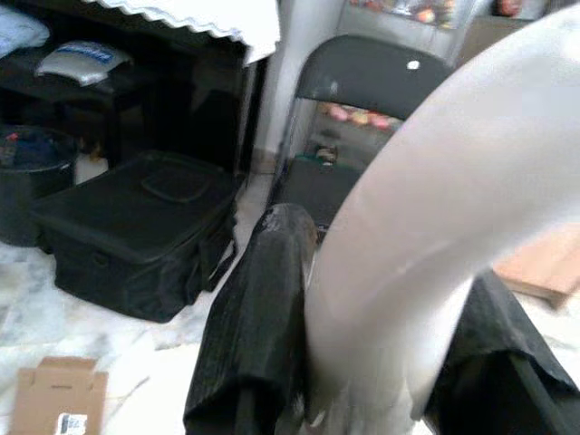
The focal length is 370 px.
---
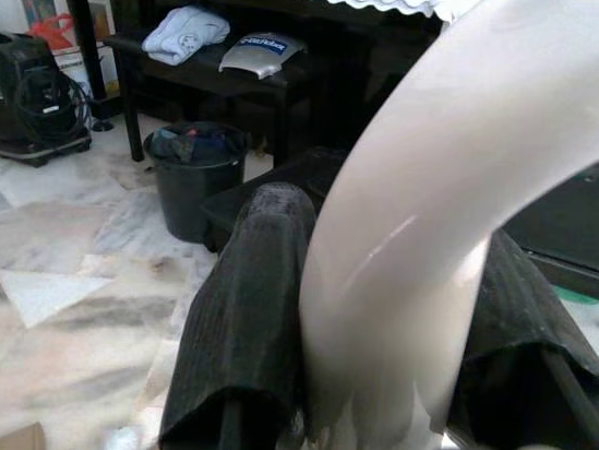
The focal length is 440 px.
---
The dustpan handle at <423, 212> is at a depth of 68 millimeters.
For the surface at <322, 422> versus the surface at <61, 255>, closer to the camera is the surface at <322, 422>.
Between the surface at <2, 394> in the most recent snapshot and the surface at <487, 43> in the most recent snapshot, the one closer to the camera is the surface at <487, 43> in the most recent snapshot.
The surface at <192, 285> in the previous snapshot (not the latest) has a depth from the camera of 946 millimeters.
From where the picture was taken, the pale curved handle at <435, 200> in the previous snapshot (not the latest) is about 60 millimeters away.
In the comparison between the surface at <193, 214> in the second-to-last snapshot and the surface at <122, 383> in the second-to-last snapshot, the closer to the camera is the surface at <122, 383> in the second-to-last snapshot.
